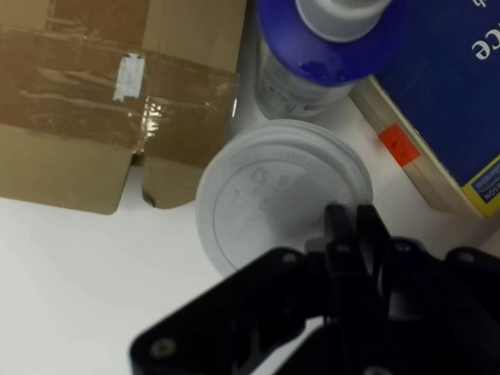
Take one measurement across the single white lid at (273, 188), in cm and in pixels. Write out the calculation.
True size: about 8.2 cm
Edge pixels: (199, 235), (344, 144)
Size in the image = sqrt((344 - 199)^2 + (235 - 144)^2) = 171 px
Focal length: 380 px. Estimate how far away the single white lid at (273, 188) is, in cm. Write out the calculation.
Distance = focal length * true size / size in the image = 380 * 8.2 / 171 = 18.2 cm
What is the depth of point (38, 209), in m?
0.250
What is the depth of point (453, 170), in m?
0.233
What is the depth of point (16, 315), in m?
0.253
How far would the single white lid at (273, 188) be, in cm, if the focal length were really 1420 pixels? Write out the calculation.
Distance = focal length * true size / size in the image = 1420 * 8.2 / 171 = 68.1 cm
